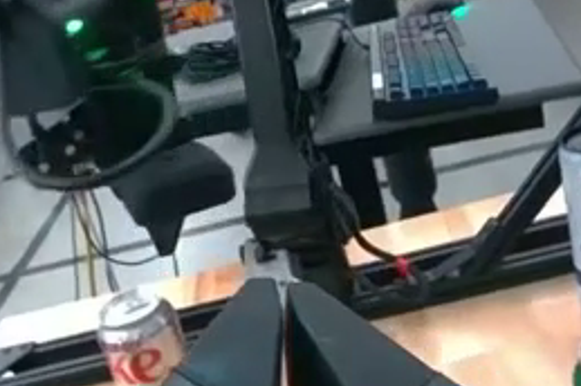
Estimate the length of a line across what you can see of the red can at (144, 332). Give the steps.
True size ≈ 6.9 cm
Edges: (110, 367), (172, 305)
Size in the image = √((172 - 110)² + (367 - 305)²) = 88 px
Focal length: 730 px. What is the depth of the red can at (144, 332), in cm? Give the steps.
Distance = focal length × true size / size in the image = 730 × 6.9 / 88 = 57.2 cm
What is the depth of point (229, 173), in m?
0.42
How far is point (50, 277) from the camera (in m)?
3.02
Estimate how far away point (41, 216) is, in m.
3.69
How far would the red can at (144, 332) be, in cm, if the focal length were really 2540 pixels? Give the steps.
Distance = focal length × true size / size in the image = 2540 × 6.9 / 88 = 199.2 cm
